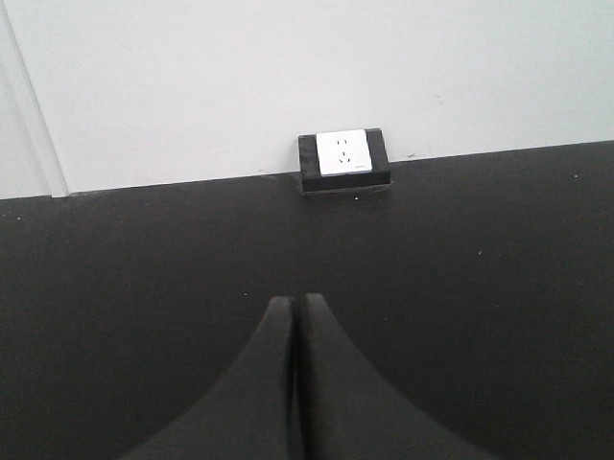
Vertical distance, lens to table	34.4cm.
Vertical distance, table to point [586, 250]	0.0cm.
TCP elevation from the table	26.0cm.
